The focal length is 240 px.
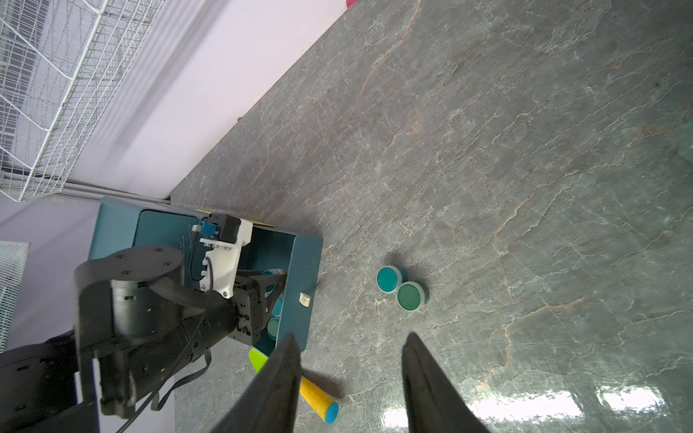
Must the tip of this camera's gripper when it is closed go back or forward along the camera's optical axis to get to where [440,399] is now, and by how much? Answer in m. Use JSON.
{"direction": "back", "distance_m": 0.030}

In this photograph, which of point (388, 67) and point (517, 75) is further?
point (388, 67)

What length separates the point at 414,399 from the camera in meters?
0.08

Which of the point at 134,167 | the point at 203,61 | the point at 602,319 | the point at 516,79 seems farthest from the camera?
the point at 134,167

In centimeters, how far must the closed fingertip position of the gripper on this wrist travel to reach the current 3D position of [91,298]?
20.5

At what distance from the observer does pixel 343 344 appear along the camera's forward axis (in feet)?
1.25

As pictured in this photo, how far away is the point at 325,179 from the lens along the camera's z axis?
452 millimetres

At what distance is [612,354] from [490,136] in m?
0.24

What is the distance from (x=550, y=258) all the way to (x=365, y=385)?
0.928ft

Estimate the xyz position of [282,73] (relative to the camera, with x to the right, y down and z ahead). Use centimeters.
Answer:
(-15.7, -30.4, 57.6)

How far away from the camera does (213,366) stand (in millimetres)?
545

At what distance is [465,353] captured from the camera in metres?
0.29

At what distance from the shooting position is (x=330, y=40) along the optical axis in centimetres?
50.4

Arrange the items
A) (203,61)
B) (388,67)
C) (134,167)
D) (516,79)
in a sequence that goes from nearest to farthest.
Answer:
(516,79) → (388,67) → (203,61) → (134,167)

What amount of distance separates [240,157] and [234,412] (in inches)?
24.71

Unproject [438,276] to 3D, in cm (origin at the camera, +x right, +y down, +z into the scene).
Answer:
(12.0, 8.1, 32.1)

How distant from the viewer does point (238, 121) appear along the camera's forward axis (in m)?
0.65

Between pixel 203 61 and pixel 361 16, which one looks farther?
pixel 203 61

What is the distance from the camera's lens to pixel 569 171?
0.27 m

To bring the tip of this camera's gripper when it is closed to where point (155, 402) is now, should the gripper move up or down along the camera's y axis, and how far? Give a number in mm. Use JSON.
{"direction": "down", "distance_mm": 105}

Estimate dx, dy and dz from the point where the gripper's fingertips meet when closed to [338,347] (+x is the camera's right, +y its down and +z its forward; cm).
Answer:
(-1.6, 15.0, 28.8)

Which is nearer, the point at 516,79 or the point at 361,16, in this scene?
the point at 516,79

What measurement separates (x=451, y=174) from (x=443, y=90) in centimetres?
12.1

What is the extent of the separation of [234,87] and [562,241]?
66.6 centimetres

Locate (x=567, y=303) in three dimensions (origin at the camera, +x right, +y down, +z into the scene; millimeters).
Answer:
(227, 89, 251)

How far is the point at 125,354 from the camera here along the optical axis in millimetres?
189

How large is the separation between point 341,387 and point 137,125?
0.71 m
